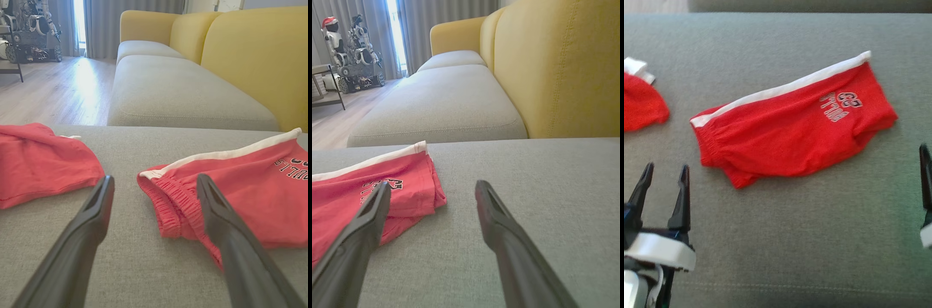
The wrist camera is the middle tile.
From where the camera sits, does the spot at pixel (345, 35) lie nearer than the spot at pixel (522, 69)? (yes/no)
no
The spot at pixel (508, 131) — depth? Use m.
0.627
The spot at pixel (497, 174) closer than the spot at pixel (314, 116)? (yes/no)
yes
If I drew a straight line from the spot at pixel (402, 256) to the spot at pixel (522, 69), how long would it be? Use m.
0.695
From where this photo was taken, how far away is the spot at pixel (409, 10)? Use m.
3.241
